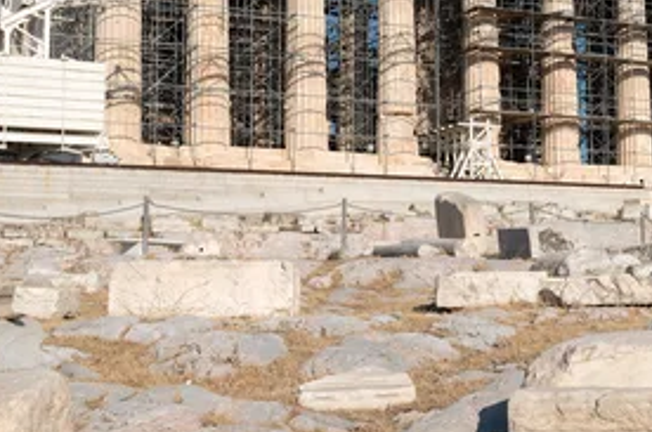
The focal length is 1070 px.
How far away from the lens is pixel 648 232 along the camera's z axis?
18753 mm

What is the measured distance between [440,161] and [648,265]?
22.6 meters

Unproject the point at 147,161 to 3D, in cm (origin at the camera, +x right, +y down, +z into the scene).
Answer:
(-442, -138, 2754)

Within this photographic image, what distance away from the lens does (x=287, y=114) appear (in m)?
30.0

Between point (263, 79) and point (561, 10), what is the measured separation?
379 inches

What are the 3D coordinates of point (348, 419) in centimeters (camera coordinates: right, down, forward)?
(15, 124, 671)

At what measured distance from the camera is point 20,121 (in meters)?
24.9

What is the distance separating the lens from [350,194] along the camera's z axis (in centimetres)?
2660

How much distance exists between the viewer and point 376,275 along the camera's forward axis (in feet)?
45.5

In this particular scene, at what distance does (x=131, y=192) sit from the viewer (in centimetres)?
2450

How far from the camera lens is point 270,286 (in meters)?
10.5

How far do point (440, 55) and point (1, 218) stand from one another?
16779 millimetres

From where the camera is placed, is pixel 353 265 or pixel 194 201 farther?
pixel 194 201

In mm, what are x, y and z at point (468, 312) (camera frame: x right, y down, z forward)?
(1440, 975, 10811)

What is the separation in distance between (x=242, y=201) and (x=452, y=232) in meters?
8.53

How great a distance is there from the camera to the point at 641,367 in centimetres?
522

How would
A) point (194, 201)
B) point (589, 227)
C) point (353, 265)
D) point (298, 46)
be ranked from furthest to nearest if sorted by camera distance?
1. point (298, 46)
2. point (194, 201)
3. point (589, 227)
4. point (353, 265)

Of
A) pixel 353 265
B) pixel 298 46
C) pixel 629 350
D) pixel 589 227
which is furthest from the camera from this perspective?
pixel 298 46

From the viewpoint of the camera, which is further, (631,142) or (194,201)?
(631,142)

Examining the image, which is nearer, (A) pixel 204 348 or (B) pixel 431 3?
(A) pixel 204 348

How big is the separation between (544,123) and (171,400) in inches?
1095

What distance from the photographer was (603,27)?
3414 centimetres

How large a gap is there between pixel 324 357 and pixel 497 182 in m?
20.4
